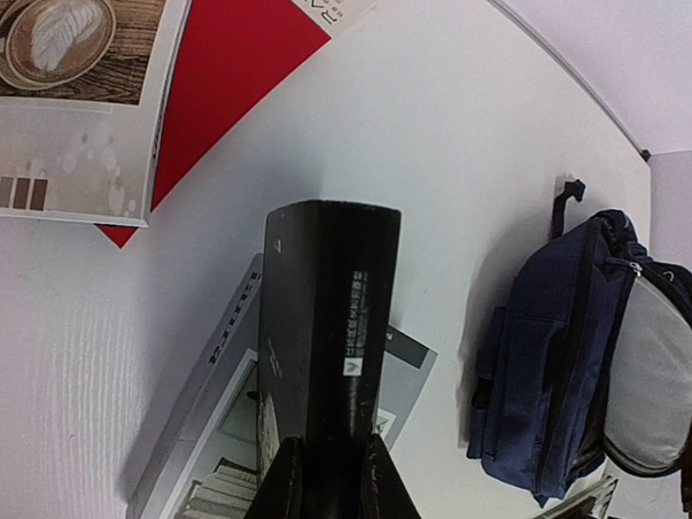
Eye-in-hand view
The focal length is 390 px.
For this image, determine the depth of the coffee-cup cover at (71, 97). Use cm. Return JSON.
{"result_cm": 15.6}
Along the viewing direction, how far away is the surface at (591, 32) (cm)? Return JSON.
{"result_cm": 43.7}
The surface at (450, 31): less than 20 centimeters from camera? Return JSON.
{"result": false}
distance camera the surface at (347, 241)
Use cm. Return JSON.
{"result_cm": 7.0}
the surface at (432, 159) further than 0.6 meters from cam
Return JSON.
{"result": false}
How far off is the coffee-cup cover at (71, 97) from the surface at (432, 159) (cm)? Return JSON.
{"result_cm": 29.2}
